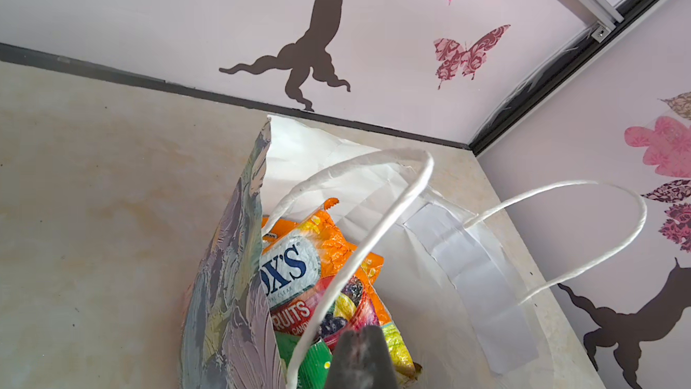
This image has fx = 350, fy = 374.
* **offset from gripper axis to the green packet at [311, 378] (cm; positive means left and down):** +2.3, +9.8
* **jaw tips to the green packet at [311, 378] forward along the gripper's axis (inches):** 2.2
